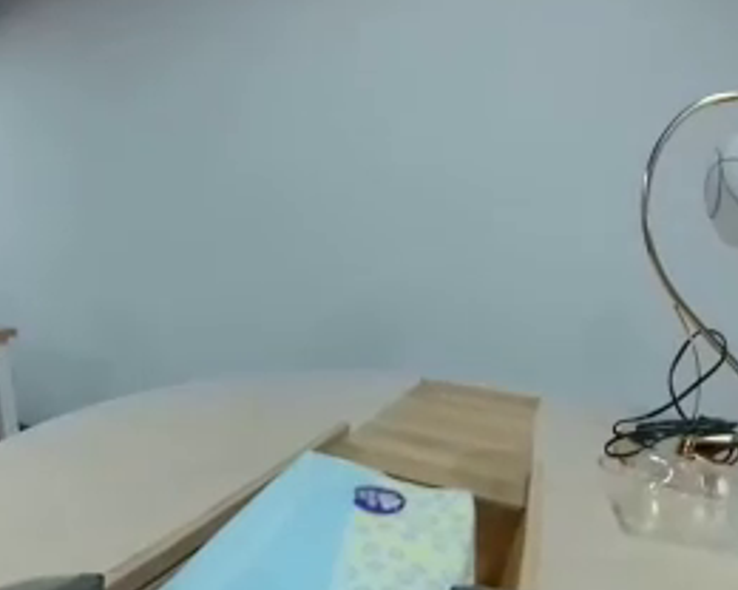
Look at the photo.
In this photo, of the round bench at (109, 477) and point (307, 126), the one closer to the camera is the round bench at (109, 477).
Along the camera's viewing axis, the long wooden box at (452, 438) is 26.7cm out.
Straight-line distance, the round bench at (109, 477) to the long wooden box at (452, 438): 28.2cm.
The depth of point (24, 537) is 19.4cm.
The photo places point (483, 26) at a depth of 110.5cm.
Between point (563, 407) and point (395, 409), the one that comes first in depth is point (395, 409).
The distance separating point (563, 407) and point (307, 126) is roughly 101.6cm.
From the viewpoint of this photo, point (464, 355) is 116.3cm away.
